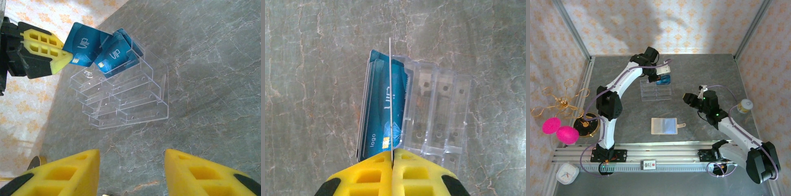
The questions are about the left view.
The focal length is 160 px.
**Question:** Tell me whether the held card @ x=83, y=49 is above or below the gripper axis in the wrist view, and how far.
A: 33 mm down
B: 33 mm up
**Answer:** B

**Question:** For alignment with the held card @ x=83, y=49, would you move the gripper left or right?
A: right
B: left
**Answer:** B

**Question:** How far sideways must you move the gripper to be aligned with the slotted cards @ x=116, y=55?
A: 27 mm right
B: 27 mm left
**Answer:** B

